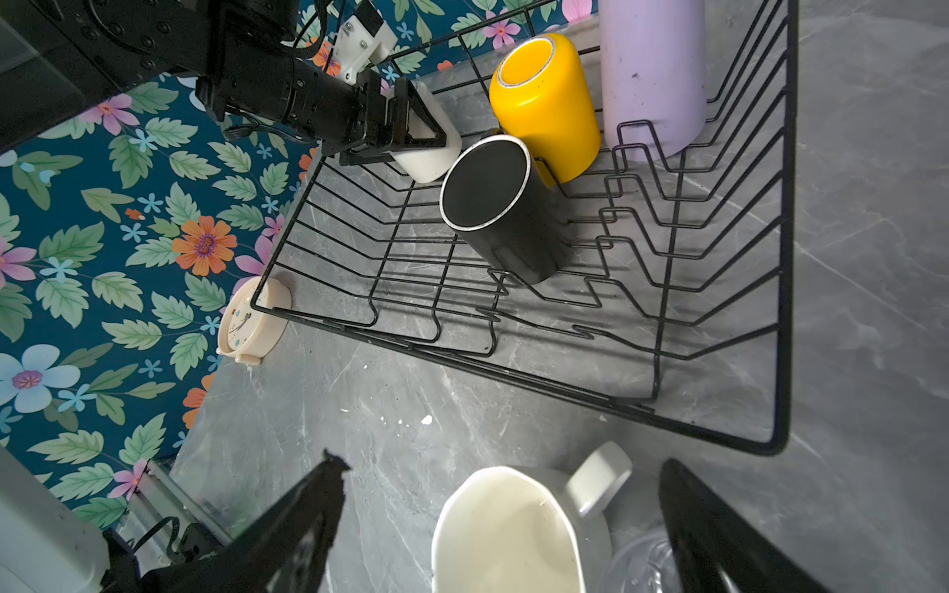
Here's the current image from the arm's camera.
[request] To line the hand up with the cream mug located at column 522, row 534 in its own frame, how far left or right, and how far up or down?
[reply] right: 22 millimetres and down: 192 millimetres
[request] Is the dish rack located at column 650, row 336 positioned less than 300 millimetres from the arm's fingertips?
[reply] yes
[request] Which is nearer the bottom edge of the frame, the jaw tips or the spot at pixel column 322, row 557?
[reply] the spot at pixel column 322, row 557
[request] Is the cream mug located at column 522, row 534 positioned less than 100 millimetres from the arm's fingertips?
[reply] no
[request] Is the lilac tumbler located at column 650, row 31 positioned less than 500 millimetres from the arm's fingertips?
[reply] yes
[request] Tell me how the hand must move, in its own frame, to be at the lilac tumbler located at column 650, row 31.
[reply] right: 103 millimetres, up: 129 millimetres and forward: 201 millimetres
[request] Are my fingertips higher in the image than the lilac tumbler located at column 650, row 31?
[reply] no
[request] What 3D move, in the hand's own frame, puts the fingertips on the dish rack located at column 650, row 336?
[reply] right: 128 millimetres, down: 70 millimetres and forward: 163 millimetres
